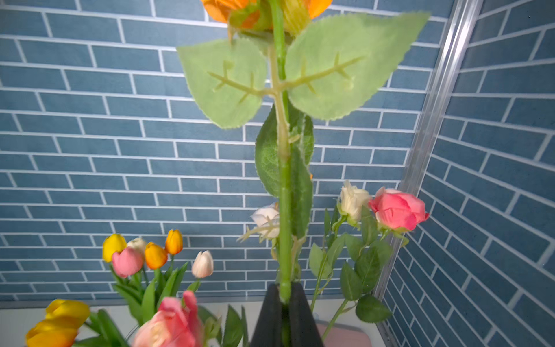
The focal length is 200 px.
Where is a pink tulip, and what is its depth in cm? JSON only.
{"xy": [128, 260], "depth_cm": 31.9}
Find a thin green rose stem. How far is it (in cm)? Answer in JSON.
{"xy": [284, 234], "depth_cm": 8.6}
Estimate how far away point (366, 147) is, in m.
0.475
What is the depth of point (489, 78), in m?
0.352
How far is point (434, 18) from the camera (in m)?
0.393
